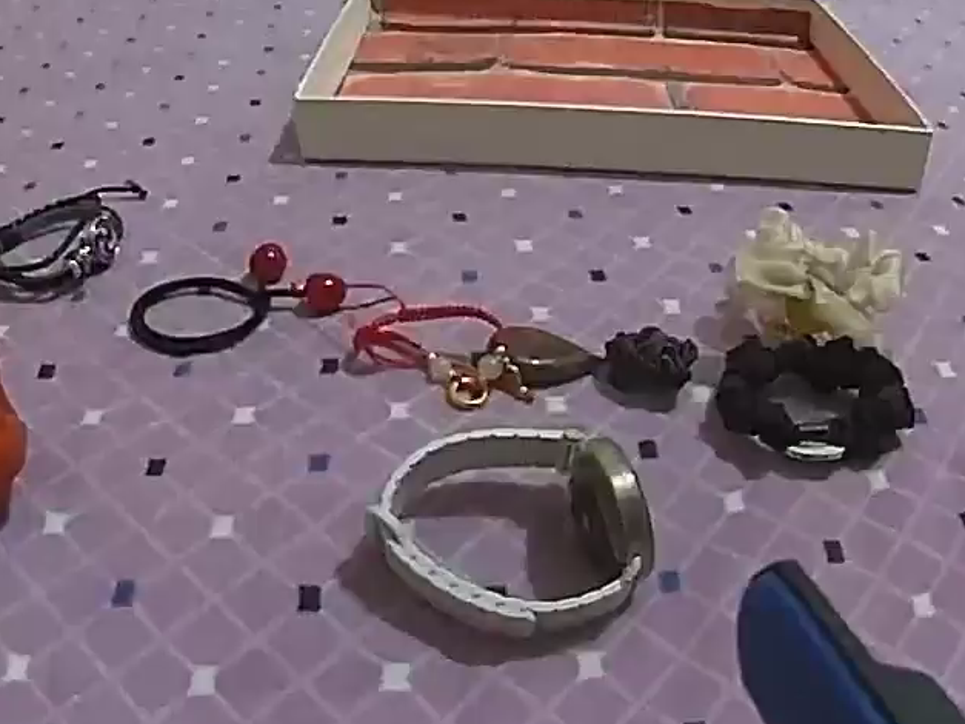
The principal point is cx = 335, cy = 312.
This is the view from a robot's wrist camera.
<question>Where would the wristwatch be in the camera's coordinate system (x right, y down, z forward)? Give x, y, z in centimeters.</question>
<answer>(7.3, 6.0, 24.4)</answer>
